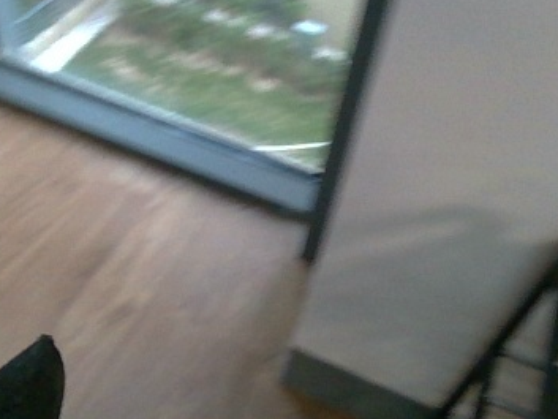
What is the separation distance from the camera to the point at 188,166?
3.746ft

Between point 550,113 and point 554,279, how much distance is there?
152 millimetres

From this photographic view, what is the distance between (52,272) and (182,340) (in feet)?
0.798

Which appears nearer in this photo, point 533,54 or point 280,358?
point 533,54

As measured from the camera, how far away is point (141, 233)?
1069 mm

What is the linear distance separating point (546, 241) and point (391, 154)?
148 mm

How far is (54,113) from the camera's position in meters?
1.194

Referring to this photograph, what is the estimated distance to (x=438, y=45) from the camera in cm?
45.8

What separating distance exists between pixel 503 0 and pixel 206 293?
0.690m

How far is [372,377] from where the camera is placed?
0.788 metres

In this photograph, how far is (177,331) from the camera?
3.083 ft

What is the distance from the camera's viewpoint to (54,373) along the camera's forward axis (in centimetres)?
9.3

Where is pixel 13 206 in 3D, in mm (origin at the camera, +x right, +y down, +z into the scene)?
(-461, -5, 1074)

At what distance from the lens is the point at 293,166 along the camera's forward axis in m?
1.146

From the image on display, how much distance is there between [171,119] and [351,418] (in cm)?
62.9

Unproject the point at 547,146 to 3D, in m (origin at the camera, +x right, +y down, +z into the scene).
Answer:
(0.199, -0.047, 0.477)

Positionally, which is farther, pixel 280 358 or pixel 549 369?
pixel 280 358

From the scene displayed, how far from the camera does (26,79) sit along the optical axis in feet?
4.087

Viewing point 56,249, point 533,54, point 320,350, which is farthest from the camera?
point 56,249

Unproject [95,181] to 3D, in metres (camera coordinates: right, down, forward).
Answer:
(-0.335, -0.052, 1.141)

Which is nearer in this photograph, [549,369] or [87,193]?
[549,369]

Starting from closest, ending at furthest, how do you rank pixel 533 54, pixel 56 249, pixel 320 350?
pixel 533 54 < pixel 320 350 < pixel 56 249

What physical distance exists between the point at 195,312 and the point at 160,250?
0.454ft
